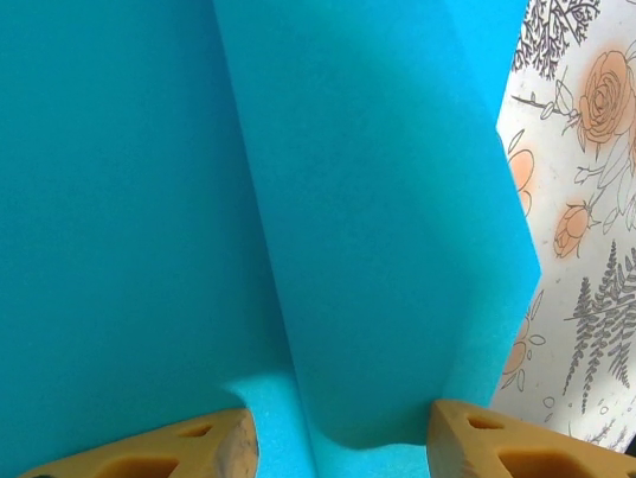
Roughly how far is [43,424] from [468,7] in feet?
0.341

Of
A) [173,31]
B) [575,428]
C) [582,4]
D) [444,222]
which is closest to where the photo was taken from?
[173,31]

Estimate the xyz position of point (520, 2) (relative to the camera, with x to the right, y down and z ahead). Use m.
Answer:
(0.045, -0.052, 0.102)

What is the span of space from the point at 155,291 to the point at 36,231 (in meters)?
0.019

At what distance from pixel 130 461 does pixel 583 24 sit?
0.465 feet

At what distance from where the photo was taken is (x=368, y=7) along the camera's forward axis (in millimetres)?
71

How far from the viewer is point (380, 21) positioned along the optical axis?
0.072 meters

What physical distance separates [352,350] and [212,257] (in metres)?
0.033

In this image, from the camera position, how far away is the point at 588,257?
0.157 m

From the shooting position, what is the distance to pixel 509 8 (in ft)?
0.326

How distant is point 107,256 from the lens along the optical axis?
6.9 centimetres

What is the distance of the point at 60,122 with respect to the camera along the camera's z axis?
6.2 centimetres

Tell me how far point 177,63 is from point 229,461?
6.5 cm

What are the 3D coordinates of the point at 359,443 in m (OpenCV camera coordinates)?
(0.009, 0.044, 0.098)

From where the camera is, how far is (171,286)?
2.94 inches

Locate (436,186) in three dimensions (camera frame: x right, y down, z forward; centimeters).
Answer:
(2.2, -0.9, 8.5)

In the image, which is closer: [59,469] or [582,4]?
[59,469]

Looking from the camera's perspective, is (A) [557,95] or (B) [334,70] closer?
(B) [334,70]

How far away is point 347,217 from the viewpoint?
3.17 inches

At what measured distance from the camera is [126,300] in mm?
72

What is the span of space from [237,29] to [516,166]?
0.083m

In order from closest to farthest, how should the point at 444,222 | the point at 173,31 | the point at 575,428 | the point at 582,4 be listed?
1. the point at 173,31
2. the point at 444,222
3. the point at 582,4
4. the point at 575,428
